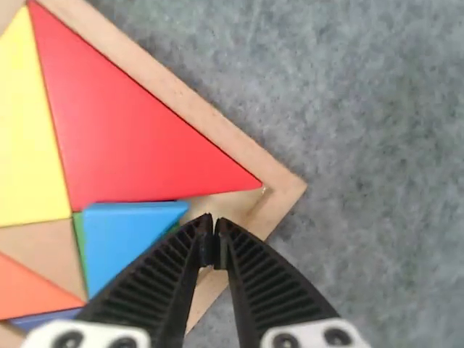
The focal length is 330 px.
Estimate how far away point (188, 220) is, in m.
0.135
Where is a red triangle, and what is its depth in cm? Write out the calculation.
Location: (129, 150)
Opposite edges: (68, 189), (147, 91)
Apparent size = √((147 - 68)² + (189 - 91)²) = 126 px
True size ≈ 4.6 cm
Depth = focal length · true size / apparent size = 330 · 4.6 / 126 = 12.0 cm
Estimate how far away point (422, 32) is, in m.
0.133
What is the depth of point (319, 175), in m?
0.138
